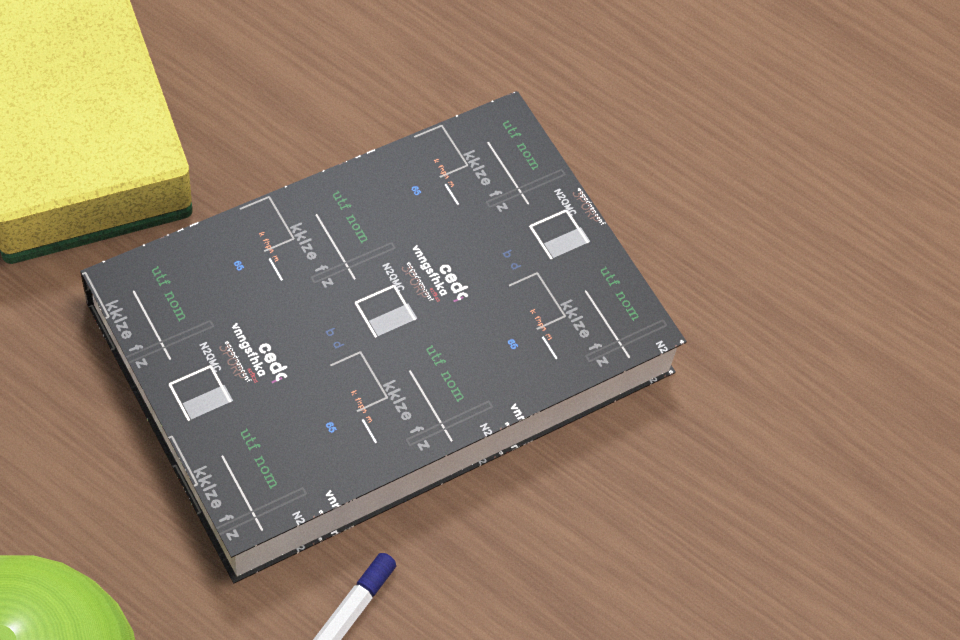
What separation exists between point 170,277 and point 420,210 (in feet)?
0.304

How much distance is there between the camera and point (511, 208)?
696 mm

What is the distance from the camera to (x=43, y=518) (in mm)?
649

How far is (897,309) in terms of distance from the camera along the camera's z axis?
0.717 m

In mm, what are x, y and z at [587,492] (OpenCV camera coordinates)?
(38, 60, 670)

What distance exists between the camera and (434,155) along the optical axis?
70.5cm

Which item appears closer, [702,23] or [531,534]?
[531,534]

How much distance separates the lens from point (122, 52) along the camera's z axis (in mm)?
707

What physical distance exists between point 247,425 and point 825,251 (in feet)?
0.763

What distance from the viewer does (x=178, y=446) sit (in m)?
0.640

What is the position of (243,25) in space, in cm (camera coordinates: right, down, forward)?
(-9.3, -11.6, 75.7)

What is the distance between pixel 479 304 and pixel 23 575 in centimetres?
19.0

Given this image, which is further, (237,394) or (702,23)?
(702,23)

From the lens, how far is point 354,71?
0.750 metres

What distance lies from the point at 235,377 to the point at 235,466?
0.033 m

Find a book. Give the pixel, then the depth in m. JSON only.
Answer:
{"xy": [378, 330], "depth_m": 0.667}

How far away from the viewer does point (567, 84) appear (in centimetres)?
75.5

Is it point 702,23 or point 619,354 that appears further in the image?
point 702,23
